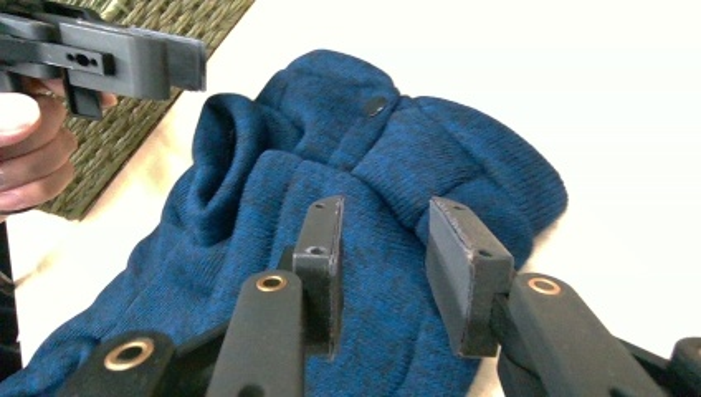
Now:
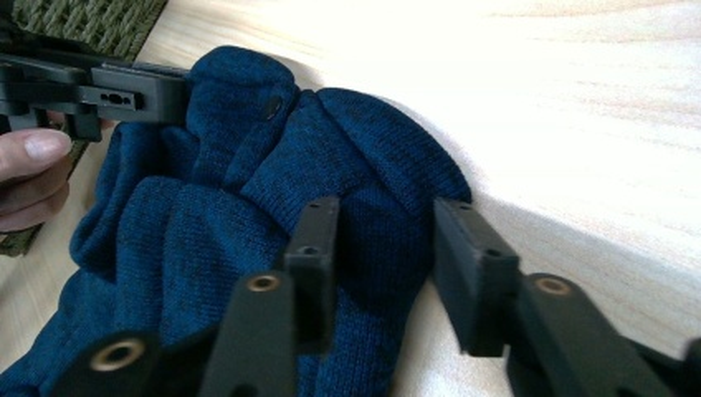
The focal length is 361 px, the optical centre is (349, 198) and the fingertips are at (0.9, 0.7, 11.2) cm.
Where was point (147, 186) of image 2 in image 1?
[270, 157]
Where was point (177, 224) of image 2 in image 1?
[296, 192]
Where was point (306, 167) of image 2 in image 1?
[421, 157]
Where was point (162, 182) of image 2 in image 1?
[283, 156]
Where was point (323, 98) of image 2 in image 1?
[422, 104]
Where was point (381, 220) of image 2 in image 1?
[494, 208]
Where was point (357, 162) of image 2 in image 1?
[468, 159]
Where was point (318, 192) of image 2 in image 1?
[435, 177]
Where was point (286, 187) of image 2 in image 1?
[402, 170]
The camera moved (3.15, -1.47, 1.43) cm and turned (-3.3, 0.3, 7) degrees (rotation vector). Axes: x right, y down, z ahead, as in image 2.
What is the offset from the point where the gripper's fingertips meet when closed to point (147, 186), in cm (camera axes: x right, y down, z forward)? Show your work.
Same point in image 1: (270, 157)
Lens distortion: small
With the camera's turn undone = (270, 157) rotated by (3.3, -0.3, -7) degrees = (262, 146)
Disparity in x = 262 − 147 = 115 px
Pixels from centre = 262 − 349 = -87 px
Depth = (focal length × move right − pixels from centre × move ahead) / disparity = (361 × 3.15 − (-87) × 1.43) / 115 = (1137.15 − (-124.41)) / 115 = 1261.56 / 115 = 11.0 cm
Right of the camera = (x − centre x) × depth / focal length = (147 − 349) × 11.0 / 361 = -6.2 cm
Down from the camera = (y − centre y) × depth / focal length = (186 − 198) × 11.0 / 361 = -0.4 cm
From the fingertips = (right, down, depth) − fingertips = (-6.2, -0.4, 11.0) − (0.9, 0.7, 11.2) = (-7.1, -1.1, -0.2) cm
Between the fingers? no
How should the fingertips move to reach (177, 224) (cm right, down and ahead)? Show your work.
Same point in image 1: (296, 192)
Lens distortion: small
With the camera's turn undone = (296, 192) rotated by (3.3, -0.3, -7) degrees = (292, 178)
Disparity in x = 292 − 177 = 115 px
Pixels from centre = 292 − 349 = -57 px
Depth = (focal length × move right − pixels from centre × move ahead) / disparity = (361 × 3.15 − (-57) × 1.43) / 115 = (1137.15 − (-81.51)) / 115 = 1218.66 / 115 = 10.6 cm
Right of the camera = (x − centre x) × depth / focal length = (177 − 349) × 10.6 / 361 = -5.1 cm
Down from the camera = (y − centre y) × depth / focal length = (224 − 198) × 10.6 / 361 = 0.8 cm
From the fingertips = (right, down, depth) − fingertips = (-5.1, 0.8, 10.6) − (0.9, 0.7, 11.2) = (-6.0, 0.1, -0.6) cm
Between the fingers? no
